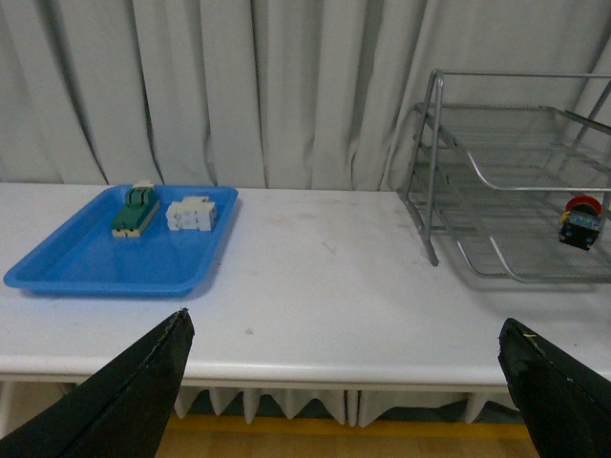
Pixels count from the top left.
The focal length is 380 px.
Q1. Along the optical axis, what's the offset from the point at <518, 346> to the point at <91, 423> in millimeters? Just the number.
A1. -29

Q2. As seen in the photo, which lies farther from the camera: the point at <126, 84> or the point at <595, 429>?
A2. point at <126, 84>

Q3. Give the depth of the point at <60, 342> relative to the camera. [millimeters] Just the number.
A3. 439

